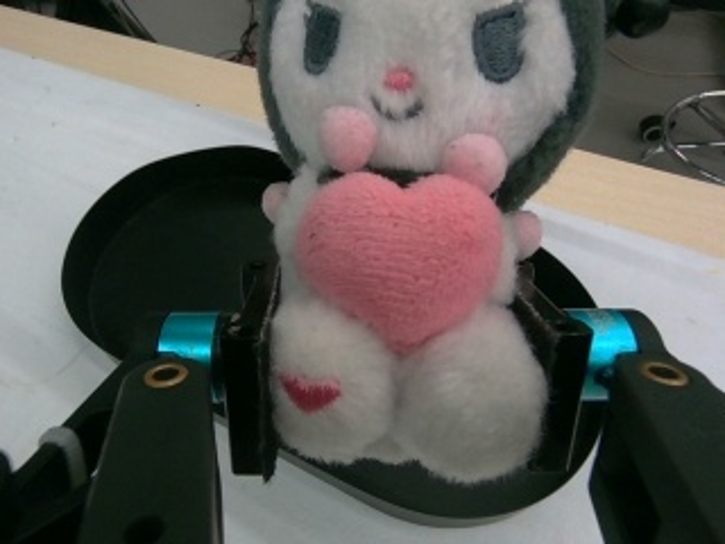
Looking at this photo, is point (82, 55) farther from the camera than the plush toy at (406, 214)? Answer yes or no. Yes.
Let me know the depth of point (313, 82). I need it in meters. 0.080m.
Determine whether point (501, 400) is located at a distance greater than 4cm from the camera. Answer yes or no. Yes.
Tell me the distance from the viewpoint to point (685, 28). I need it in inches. 64.7in.
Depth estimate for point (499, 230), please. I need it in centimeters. 8.0cm.
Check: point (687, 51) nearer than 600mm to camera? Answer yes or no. No.
